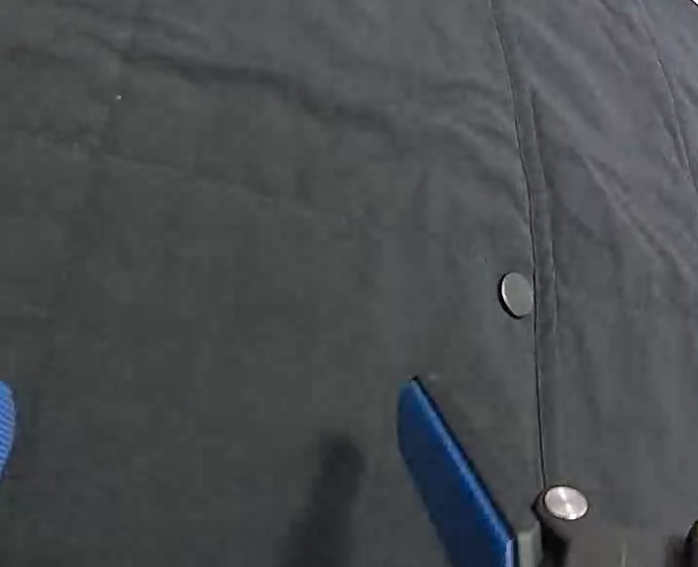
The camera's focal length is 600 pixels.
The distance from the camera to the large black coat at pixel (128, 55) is 15.5 cm.
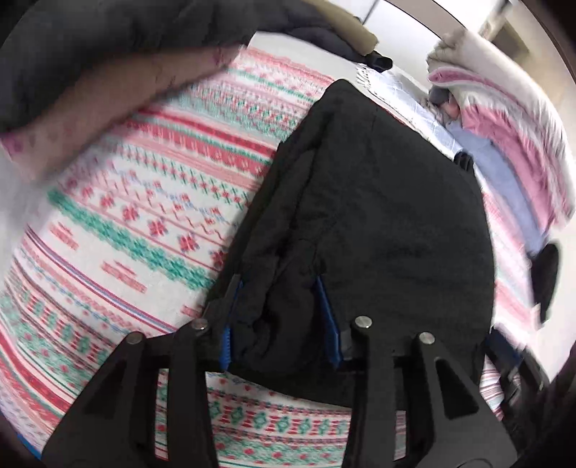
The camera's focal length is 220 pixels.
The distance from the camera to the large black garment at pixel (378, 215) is 16.2 cm.
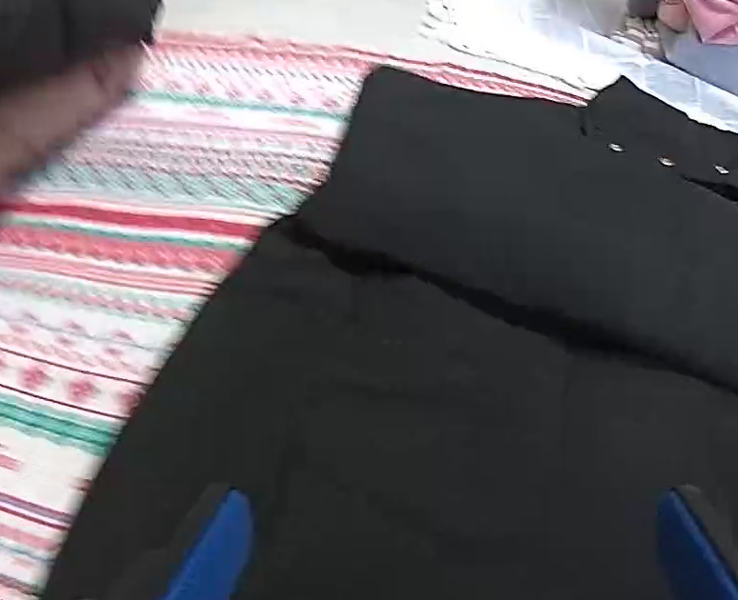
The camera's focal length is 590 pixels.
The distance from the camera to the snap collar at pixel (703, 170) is 45.4 cm.
